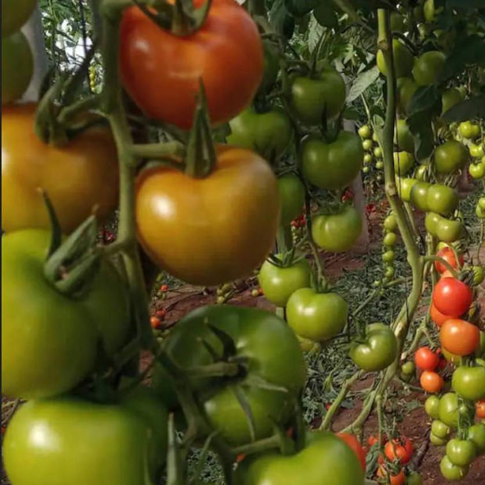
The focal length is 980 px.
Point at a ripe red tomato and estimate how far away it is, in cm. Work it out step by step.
Location: (451, 297)
Opposite edges: (433, 287), (470, 306)
Apparent size = √((470 - 433)² + (306 - 287)²) = 42 px
Actual size ≈ 6.0 cm
Depth = focal length · actual size / apparent size = 980 · 6.0 / 42 = 140.0 cm
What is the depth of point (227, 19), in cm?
61.8
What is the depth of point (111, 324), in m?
0.58
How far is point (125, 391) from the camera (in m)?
0.59
